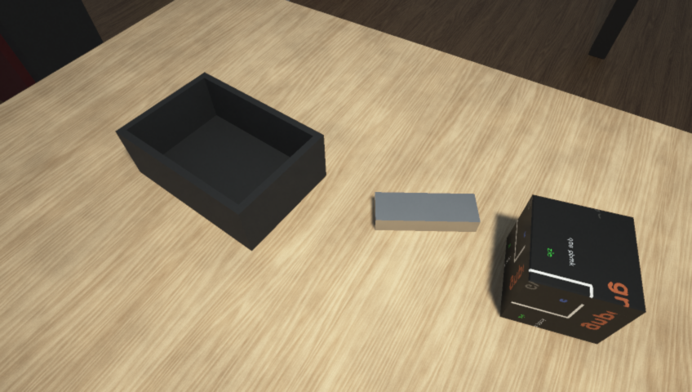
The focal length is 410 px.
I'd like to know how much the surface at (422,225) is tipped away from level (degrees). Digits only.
90

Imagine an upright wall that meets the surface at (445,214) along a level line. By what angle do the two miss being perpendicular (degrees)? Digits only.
0

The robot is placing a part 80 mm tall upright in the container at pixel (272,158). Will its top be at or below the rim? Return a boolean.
false

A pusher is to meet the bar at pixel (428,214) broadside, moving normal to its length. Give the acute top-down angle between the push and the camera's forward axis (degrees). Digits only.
1

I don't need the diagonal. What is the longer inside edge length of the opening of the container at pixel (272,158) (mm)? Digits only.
119

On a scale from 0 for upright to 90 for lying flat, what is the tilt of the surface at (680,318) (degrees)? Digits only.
90

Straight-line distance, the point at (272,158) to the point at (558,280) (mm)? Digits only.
233

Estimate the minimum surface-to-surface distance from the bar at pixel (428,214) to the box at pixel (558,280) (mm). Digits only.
23

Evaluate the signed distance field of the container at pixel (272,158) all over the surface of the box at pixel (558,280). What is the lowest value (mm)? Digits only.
151

